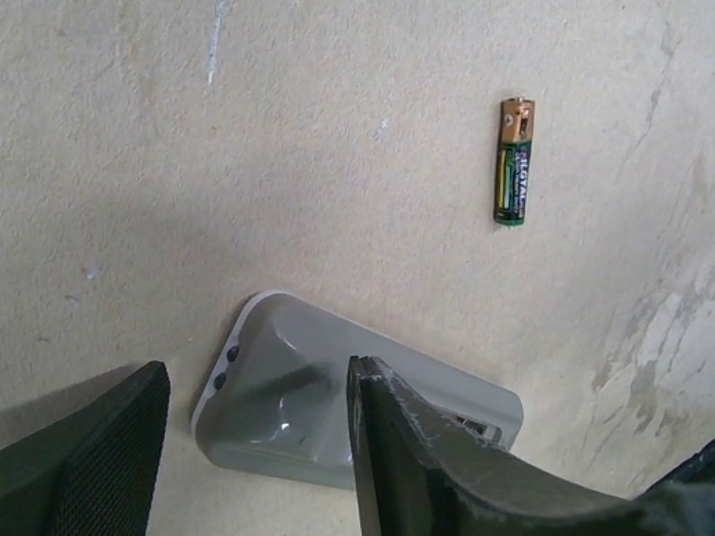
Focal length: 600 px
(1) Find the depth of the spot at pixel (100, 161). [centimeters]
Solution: 12.8
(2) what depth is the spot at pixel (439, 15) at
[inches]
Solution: 7.0
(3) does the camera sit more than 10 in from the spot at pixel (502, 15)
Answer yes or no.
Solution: No
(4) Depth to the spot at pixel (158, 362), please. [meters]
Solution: 0.139
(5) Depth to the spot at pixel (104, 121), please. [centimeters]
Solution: 12.7
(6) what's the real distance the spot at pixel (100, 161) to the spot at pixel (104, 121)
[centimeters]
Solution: 0.9
